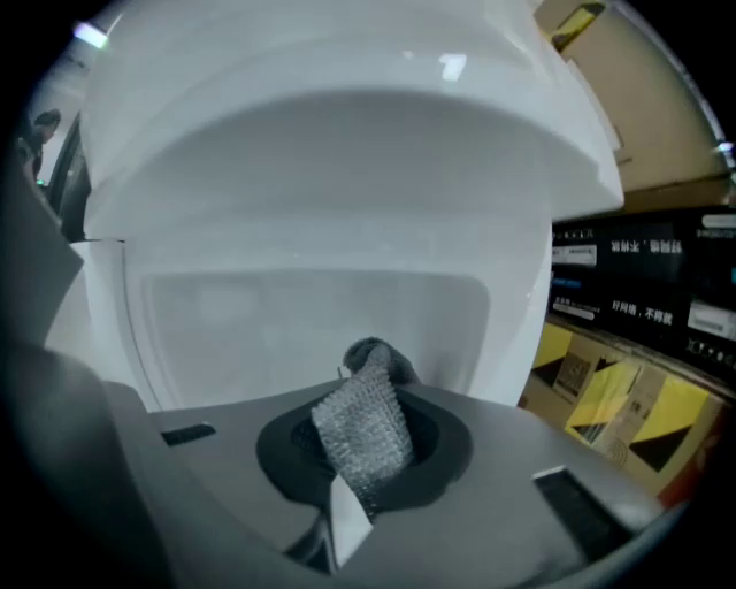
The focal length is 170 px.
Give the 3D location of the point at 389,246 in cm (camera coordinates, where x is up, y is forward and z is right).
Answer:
(6.5, 23.2, 2.7)

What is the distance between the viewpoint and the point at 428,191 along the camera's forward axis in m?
0.220

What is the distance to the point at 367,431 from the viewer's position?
61 mm

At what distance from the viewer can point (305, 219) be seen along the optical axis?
8.96 inches

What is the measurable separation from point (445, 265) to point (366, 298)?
12.2cm

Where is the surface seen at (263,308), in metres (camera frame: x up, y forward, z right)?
(-0.023, 0.241, -0.162)

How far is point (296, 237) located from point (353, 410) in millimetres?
232

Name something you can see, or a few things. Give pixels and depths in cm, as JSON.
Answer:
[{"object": "cabinet", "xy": [309, 322], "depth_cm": 24.3}, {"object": "grey knitted cloth", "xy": [367, 426], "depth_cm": 6.3}]

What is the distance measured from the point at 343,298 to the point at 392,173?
19.4 centimetres

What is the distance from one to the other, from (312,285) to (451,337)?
21.6cm

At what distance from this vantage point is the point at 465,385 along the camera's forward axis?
0.764 ft

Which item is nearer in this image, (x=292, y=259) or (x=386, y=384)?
(x=386, y=384)

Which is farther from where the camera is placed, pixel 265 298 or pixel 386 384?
pixel 265 298

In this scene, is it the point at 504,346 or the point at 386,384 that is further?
the point at 504,346

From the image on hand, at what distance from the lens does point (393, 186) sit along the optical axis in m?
0.221

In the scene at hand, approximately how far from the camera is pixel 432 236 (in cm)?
22.8

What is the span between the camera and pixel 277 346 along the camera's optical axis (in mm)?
246

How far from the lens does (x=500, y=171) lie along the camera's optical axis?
0.696 feet
